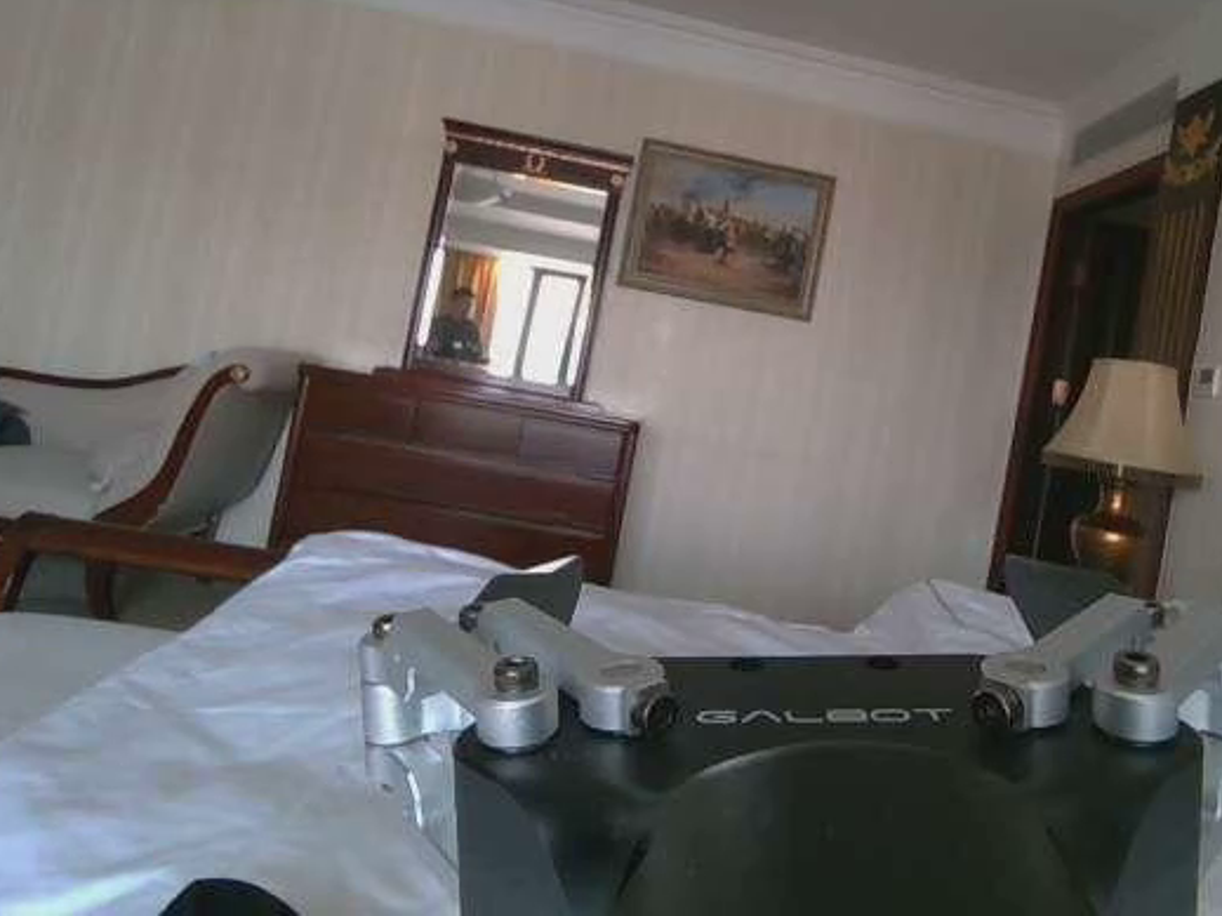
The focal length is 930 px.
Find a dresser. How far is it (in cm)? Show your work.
Position in the image: (415, 455)
Edges: (288, 453), (625, 488)
Size in pixels = √((625 − 288)² + (488 − 453)²) = 339 px
True size ≈ 109.6 cm
Distance = focal length × true size ÷ size in pixels = 930 × 109.6 ÷ 339 = 300.7 cm
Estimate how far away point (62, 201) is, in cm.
333.7
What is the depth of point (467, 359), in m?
3.489
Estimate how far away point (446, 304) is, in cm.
348.0
